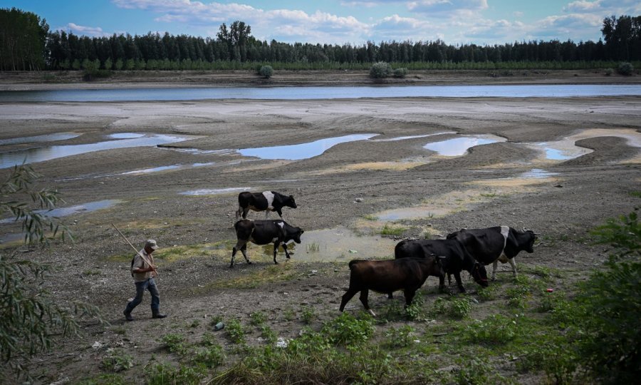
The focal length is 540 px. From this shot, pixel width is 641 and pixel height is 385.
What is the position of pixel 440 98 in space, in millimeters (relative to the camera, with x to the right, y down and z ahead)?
(16140, -12596, 72312)

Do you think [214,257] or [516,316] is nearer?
[516,316]

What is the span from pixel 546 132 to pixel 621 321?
121 ft

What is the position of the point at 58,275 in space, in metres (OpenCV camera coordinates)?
(-6.80, 2.15, 13.96)

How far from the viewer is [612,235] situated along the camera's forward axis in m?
6.48

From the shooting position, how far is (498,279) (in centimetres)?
1334

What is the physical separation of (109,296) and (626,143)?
109 feet

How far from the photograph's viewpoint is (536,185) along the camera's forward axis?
23938 millimetres

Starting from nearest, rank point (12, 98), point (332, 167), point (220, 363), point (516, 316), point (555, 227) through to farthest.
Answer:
point (220, 363) < point (516, 316) < point (555, 227) < point (332, 167) < point (12, 98)

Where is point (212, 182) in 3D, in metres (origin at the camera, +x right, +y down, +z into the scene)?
(-5.10, -0.45, 25.41)

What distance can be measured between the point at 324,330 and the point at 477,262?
4.92 metres

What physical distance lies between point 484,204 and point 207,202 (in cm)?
1080

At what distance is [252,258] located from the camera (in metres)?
15.8

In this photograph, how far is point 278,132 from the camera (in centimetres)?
4103

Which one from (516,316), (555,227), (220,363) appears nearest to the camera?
(220,363)

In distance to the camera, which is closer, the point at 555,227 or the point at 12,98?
the point at 555,227

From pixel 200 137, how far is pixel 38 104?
36990 mm

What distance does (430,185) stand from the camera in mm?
23984

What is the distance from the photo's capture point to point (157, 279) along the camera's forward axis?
13781mm

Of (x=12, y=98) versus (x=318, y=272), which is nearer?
(x=318, y=272)

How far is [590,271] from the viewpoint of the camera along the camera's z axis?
527 inches

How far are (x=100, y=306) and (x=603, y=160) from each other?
1074 inches

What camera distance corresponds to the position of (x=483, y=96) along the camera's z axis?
77.2m
